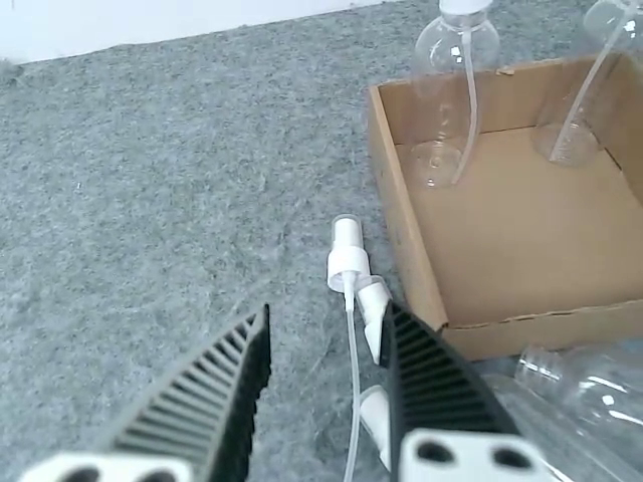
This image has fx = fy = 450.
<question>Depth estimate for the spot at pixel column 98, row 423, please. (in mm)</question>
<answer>222 millimetres.</answer>
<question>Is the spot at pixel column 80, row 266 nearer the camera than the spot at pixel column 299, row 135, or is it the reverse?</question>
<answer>The spot at pixel column 80, row 266.</answer>
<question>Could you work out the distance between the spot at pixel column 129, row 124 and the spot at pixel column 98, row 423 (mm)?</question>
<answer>217 millimetres.</answer>
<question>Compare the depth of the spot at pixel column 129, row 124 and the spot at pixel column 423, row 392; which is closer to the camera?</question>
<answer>The spot at pixel column 423, row 392.</answer>
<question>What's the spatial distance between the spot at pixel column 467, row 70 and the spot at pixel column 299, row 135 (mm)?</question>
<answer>129 millimetres.</answer>
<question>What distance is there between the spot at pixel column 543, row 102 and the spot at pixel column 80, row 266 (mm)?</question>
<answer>307 millimetres.</answer>
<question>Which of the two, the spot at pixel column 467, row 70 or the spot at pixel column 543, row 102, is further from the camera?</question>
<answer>The spot at pixel column 543, row 102.</answer>
